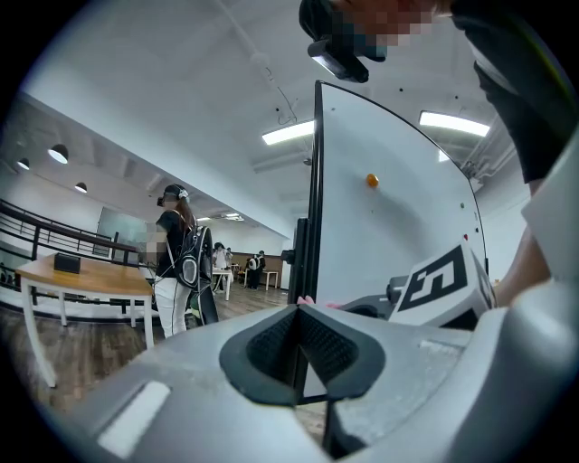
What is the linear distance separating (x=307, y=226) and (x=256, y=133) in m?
2.945

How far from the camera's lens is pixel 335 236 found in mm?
221

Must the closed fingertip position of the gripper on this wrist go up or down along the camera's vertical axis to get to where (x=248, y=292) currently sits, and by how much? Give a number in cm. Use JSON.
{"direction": "down", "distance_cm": 162.8}

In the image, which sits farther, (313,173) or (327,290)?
(313,173)

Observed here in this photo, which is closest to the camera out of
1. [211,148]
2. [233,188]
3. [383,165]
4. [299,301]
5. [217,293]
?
[299,301]

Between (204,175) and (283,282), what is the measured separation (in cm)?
397.7

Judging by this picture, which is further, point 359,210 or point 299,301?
point 359,210

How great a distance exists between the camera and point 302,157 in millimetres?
2604

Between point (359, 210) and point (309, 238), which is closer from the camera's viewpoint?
point (309, 238)

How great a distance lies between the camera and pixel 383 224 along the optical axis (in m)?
0.241

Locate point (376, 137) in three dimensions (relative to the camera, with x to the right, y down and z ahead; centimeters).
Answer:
(22.9, -27.5, 30.0)

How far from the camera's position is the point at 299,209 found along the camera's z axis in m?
4.530

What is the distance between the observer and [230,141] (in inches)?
91.70

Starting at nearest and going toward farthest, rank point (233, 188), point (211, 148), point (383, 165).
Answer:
1. point (383, 165)
2. point (211, 148)
3. point (233, 188)

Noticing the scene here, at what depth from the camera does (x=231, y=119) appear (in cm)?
194.6

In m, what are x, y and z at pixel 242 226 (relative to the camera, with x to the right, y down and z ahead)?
(-1.924, -0.320, 4.883)

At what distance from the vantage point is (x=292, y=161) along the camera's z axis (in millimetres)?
2724

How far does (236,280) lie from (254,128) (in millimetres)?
4703

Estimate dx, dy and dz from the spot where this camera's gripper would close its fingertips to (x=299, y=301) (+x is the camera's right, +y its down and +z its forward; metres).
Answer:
(-0.001, 0.037, 0.065)

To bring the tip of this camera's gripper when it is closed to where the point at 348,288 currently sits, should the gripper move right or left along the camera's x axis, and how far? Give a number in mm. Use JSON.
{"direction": "right", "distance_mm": 80}

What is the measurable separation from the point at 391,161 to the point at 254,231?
4855 millimetres

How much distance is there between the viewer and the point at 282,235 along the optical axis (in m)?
4.545

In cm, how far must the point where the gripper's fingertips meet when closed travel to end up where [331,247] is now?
12.3

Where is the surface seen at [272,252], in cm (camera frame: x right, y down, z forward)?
(-77.0, 61.9, 472.2)

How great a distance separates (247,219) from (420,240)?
330.7 centimetres

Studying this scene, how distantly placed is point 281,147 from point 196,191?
1.835 m

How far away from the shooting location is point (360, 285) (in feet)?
0.690
